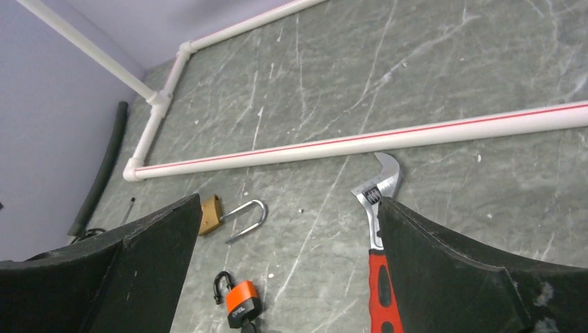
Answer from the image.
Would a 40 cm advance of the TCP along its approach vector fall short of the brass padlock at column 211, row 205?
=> No.
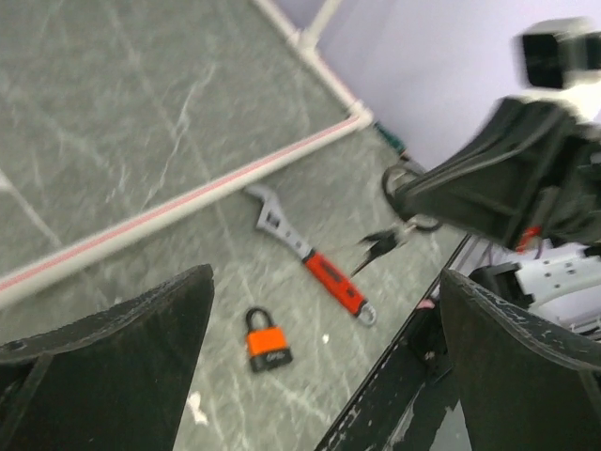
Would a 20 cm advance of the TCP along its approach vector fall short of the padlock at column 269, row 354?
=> No.
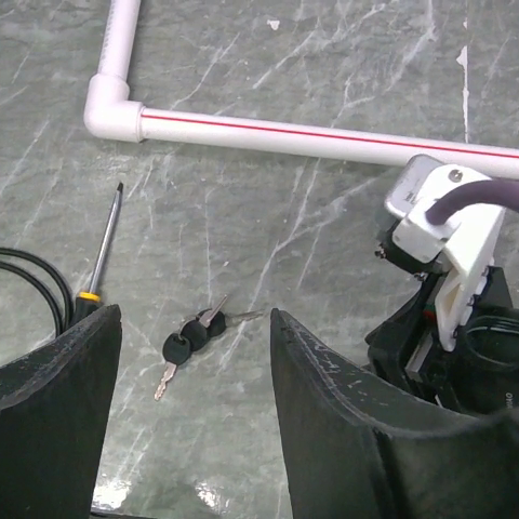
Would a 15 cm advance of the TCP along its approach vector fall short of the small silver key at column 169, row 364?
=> No.
